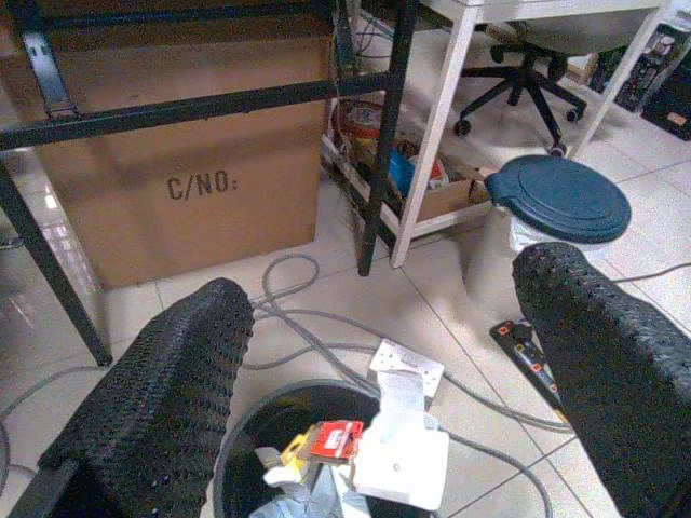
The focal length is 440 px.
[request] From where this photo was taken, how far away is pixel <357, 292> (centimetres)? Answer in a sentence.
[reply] Looking through the camera, pixel <357, 292> is about 102.2 centimetres away.
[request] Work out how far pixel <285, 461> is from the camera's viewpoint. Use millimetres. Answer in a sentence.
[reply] The estimated depth of pixel <285, 461> from the camera is 578 millimetres.
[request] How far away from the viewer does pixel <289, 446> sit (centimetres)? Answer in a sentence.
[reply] Pixel <289, 446> is at a depth of 58.3 centimetres.
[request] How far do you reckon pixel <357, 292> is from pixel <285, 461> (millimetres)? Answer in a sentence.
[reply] The distance of pixel <357, 292> from pixel <285, 461> is about 493 millimetres.
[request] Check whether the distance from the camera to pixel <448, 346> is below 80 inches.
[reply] Yes
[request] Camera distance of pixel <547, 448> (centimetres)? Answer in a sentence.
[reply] Measured from the camera, pixel <547, 448> is 83.3 centimetres away.
